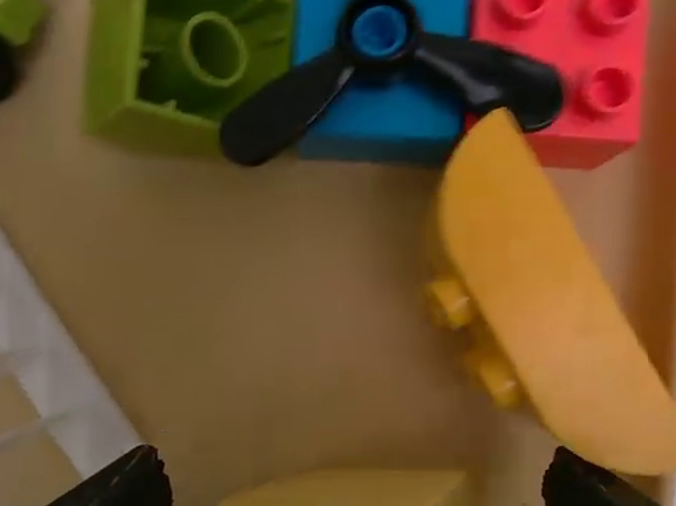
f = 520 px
[request] Along the gripper's pointing axis, does a displacement of 5 cm bring the fingertips beyond the plane level with the blue brick located at (398,122)?
[reply] Yes
[request] In this photo, would you say the black three-bladed propeller is down or up from the blue brick located at (398,122)?
[reply] Up
